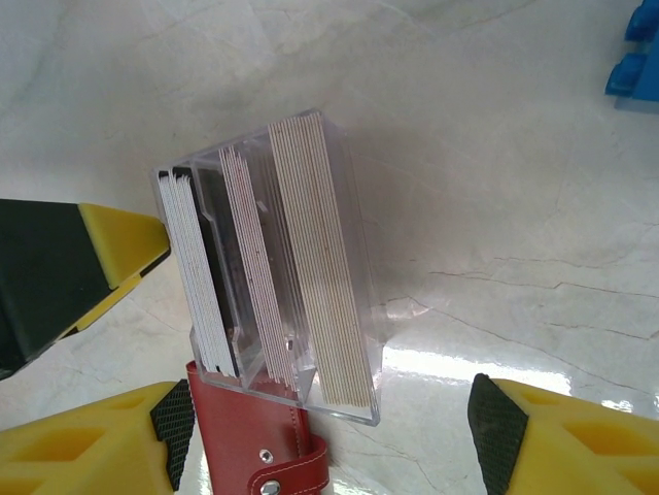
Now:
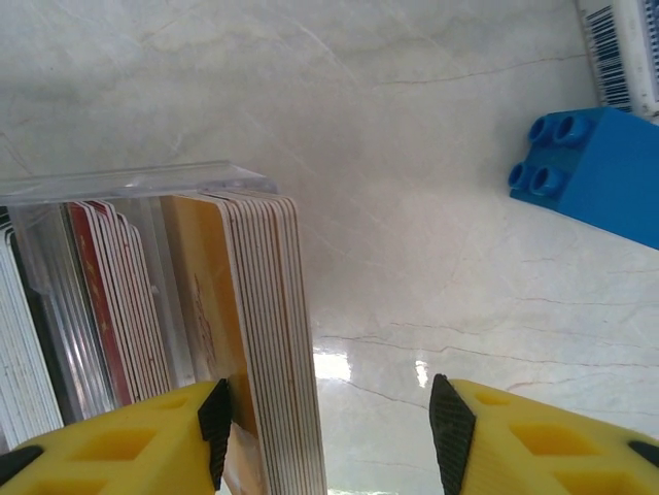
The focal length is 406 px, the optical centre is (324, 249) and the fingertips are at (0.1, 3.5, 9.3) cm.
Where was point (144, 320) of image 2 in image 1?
[254, 222]
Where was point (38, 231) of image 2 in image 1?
[208, 178]
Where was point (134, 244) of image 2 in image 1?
[246, 171]
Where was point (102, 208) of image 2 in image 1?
[227, 149]
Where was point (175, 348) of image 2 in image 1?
[279, 245]
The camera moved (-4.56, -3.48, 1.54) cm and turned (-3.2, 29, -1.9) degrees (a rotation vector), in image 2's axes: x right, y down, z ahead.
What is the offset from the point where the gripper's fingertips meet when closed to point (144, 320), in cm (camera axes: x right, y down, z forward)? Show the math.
Match in image 1: (254, 222)
Lens distortion: small
With the camera's turn undone = (254, 222) rotated by (3.2, -29, 1.9) degrees = (-2, 181)
Parallax in x = -2 - 144 = -146 px
Pixels from centre = -2 - 324 = -326 px
Depth = (focal length * move right - pixels from centre * move ahead) / parallax = (406 * (-4.56) - (-326) * 1.54) / (-146) = (-1851.36 - (-502.04)) / (-146) = -1349.32 / (-146) = 9.2 cm
Right of the camera = (x - centre x) * depth / focal length = (144 - 324) * 9.2 / 406 = -4.1 cm
Down from the camera = (y - centre y) * depth / focal length = (320 - 249) * 9.2 / 406 = 1.6 cm
Offset = (right, down, depth) - fingertips = (-4.1, 1.6, 9.2) - (0.1, 3.5, 9.3) = (-4.2, -1.9, -0.1) cm
Would closing now pinch that exact spot? maybe
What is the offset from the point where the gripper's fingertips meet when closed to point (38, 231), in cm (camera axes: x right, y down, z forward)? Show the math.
Match in image 1: (208, 178)
Lens distortion: small
With the camera's turn undone = (208, 178) rotated by (3.2, -29, 1.9) degrees = (-81, 114)
Parallax in x = -81 - 38 = -119 px
Pixels from centre = -81 - 324 = -405 px
Depth = (focal length * move right - pixels from centre * move ahead) / parallax = (406 * (-4.56) - (-405) * 1.54) / (-119) = (-1851.36 - (-623.7)) / (-119) = -1227.66 / (-119) = 10.3 cm
Right of the camera = (x - centre x) * depth / focal length = (38 - 324) * 10.3 / 406 = -7.3 cm
Down from the camera = (y - centre y) * depth / focal length = (231 - 249) * 10.3 / 406 = -0.5 cm
Offset = (right, down, depth) - fingertips = (-7.3, -0.5, 10.3) - (0.1, 3.5, 9.3) = (-7.4, -4.0, 1.0) cm
Would closing now pinch that exact spot? no
